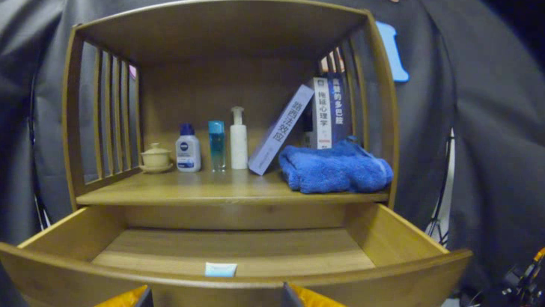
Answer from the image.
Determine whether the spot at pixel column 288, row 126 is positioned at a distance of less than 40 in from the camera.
Yes
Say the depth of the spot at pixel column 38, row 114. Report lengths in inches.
Around 20.1 in
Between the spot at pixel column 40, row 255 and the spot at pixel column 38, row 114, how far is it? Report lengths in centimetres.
Around 69.9 cm
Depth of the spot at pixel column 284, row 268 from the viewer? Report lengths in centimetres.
Around 35.2 cm
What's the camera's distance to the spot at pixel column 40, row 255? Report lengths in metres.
Around 0.129 m
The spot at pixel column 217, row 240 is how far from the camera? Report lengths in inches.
Around 16.9 in
